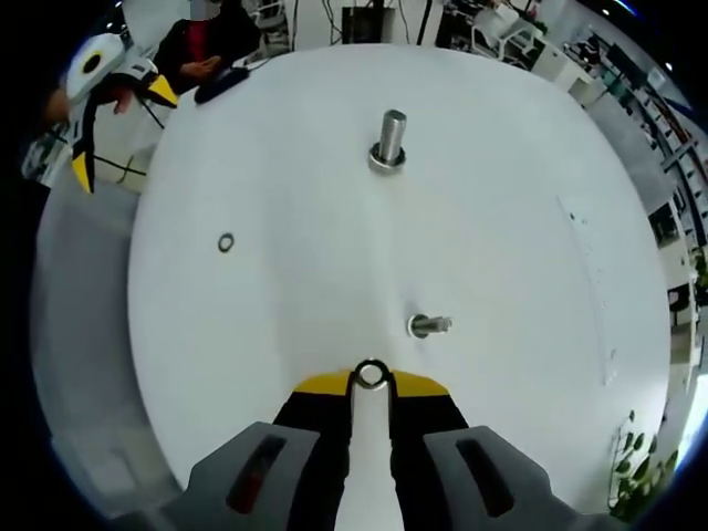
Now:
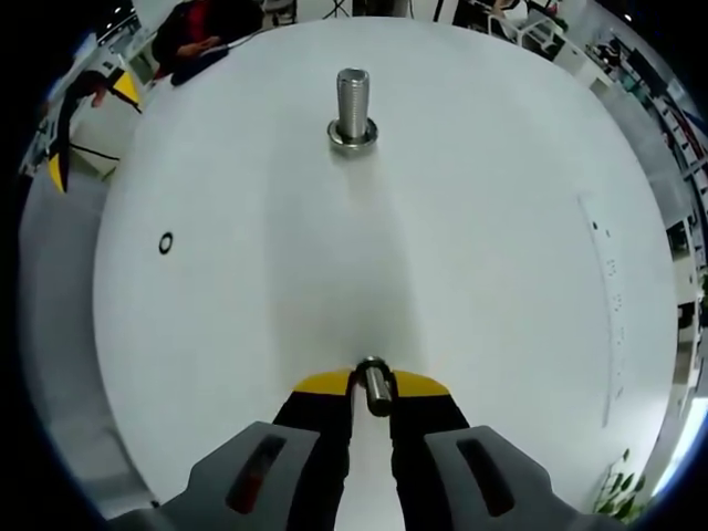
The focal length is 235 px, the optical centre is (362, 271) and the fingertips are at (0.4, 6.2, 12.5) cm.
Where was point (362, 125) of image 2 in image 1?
[396, 151]
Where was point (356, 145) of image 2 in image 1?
[390, 166]
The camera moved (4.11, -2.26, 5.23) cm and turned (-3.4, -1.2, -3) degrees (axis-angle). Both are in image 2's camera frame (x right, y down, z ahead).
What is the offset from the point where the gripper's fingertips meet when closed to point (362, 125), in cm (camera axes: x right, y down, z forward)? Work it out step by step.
Same point in image 1: (396, 151)
Lens distortion: too large to triangulate
Depth by eye: about 13.4 cm
Right of the camera: about 0.0 cm
Down from the camera: about -9.6 cm
Offset = (right, down, depth) - fingertips = (0.0, -9.6, 13.4) - (0.4, 6.2, 12.5) = (-0.4, -15.8, 0.9) cm
Between the fingers? no
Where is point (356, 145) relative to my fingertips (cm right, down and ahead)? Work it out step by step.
Same point in image 1: (390, 166)
Lens distortion: too large to triangulate
Depth by eye: about 14.5 cm
Right of the camera: about -0.4 cm
Down from the camera: about -8.6 cm
Offset = (right, down, depth) - fingertips = (-0.4, -8.6, 14.5) - (0.4, 6.2, 12.5) = (-0.8, -14.8, 2.0) cm
Between the fingers? no
